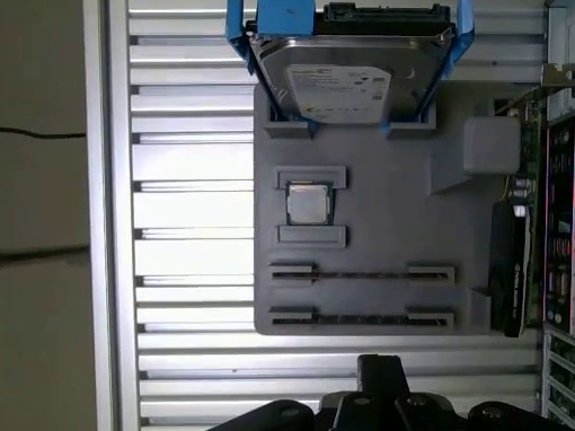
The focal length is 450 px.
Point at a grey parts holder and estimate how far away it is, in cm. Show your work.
Position in the image: (396, 262)
Opposite edges: (379, 129), (379, 334)
Span in pixels = 334 − 129 = 205 px
Real span ≈ 16.7 cm
Depth = focal length × real span / span in pixels = 450 × 16.7 / 205 = 36.7 cm
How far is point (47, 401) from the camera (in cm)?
116.8
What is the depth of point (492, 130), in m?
0.224
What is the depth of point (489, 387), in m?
0.378
